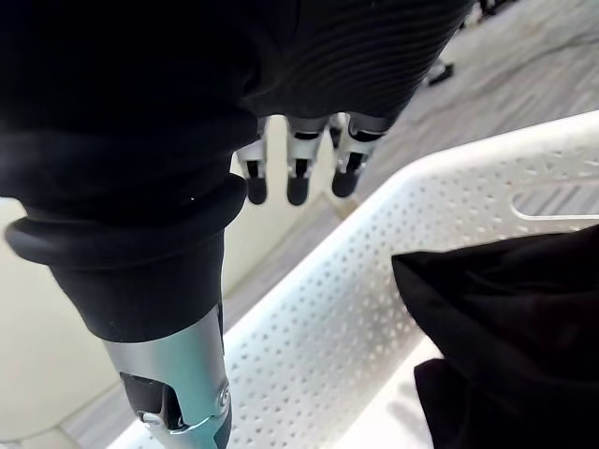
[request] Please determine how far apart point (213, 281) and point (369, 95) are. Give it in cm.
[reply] Approx. 5.6 centimeters
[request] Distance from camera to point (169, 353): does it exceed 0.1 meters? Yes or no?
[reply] No
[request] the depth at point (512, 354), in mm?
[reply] Approx. 104 millimeters
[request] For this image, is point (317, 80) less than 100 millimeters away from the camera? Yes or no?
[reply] Yes
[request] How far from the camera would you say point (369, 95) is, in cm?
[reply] Approx. 6.6 centimeters
